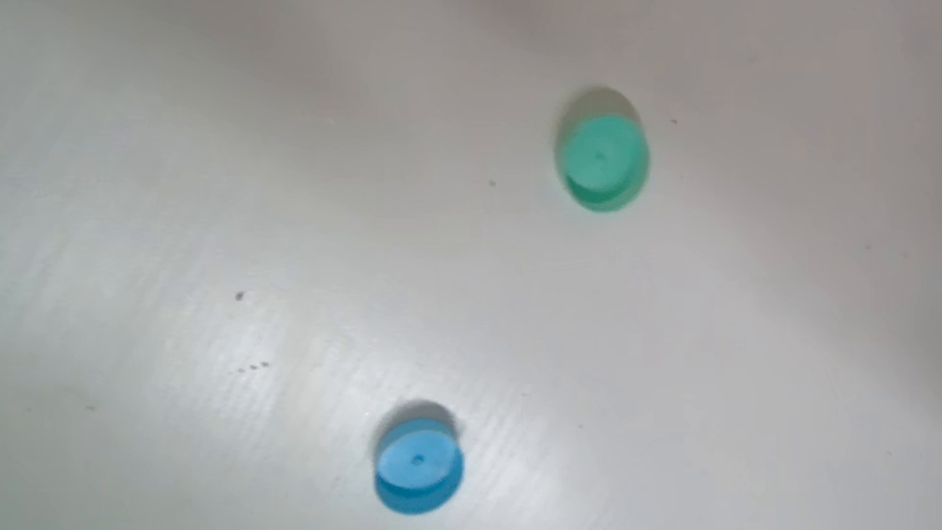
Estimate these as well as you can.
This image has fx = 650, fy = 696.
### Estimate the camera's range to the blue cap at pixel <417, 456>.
Roughly 19.2 cm from the viewpoint.

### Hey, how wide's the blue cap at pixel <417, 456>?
Something like 2.5 cm.

